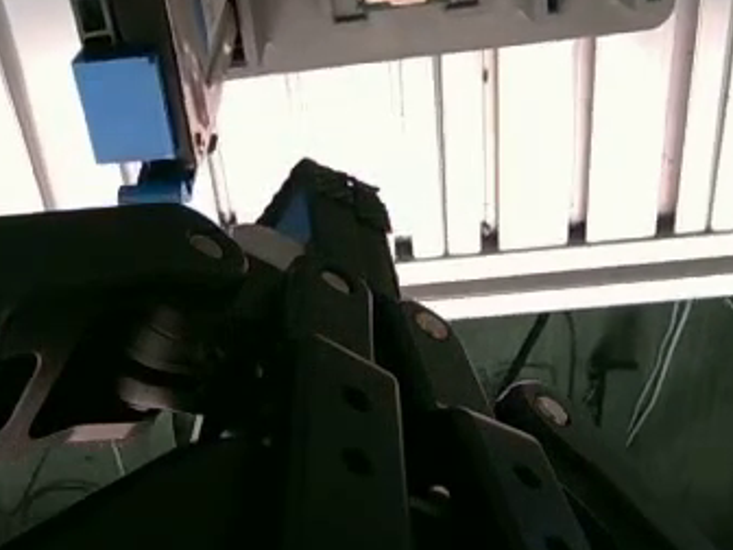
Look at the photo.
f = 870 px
point (306, 123) depth from viewpoint:
37.7 centimetres
point (681, 487) distance from viewpoint:
168.1 centimetres
farthest of point (555, 291) and point (511, 25):
point (555, 291)
